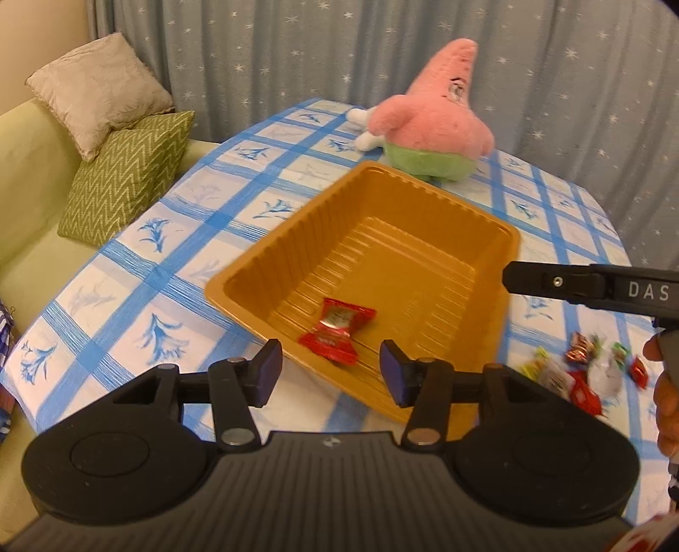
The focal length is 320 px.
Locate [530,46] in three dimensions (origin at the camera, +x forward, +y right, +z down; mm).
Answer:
(451, 432, -482)

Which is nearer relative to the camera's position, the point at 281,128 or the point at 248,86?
the point at 281,128

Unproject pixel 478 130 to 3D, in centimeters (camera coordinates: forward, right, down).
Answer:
(41.8, 22.8, -21.4)

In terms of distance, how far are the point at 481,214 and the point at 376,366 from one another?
213mm

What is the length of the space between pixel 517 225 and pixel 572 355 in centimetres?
23.4

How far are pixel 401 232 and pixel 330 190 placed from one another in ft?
0.377

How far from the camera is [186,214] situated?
37.8cm

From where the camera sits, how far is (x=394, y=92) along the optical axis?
2.346ft

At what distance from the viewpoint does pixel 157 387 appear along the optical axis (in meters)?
0.079

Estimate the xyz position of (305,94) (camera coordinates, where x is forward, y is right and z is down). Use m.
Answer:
(0.800, -0.072, -0.493)

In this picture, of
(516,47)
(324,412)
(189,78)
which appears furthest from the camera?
(189,78)

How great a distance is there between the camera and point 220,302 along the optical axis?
21.7 cm

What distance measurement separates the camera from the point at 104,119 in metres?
0.700

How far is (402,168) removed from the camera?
0.459 metres

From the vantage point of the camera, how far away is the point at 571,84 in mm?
509

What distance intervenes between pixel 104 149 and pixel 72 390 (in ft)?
2.695

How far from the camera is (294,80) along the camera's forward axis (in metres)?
0.779

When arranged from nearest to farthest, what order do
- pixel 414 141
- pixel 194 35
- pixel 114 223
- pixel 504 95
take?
pixel 414 141, pixel 504 95, pixel 114 223, pixel 194 35

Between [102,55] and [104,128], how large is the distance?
33.0 cm

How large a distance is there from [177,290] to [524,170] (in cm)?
71.9

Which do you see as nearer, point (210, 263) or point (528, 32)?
point (210, 263)

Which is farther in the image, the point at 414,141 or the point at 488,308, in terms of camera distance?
the point at 414,141

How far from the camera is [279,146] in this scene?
518 millimetres
